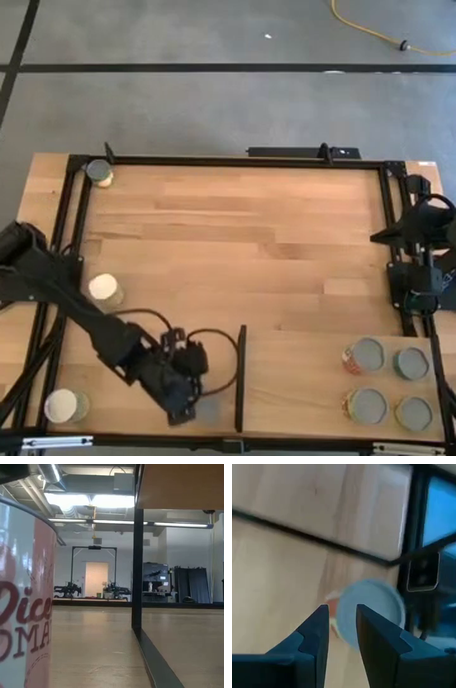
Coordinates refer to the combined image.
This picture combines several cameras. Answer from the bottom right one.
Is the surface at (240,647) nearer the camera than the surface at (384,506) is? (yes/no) Yes.
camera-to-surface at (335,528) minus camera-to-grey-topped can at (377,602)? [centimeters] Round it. ~6 cm.
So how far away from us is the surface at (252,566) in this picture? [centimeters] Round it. ~20 cm.
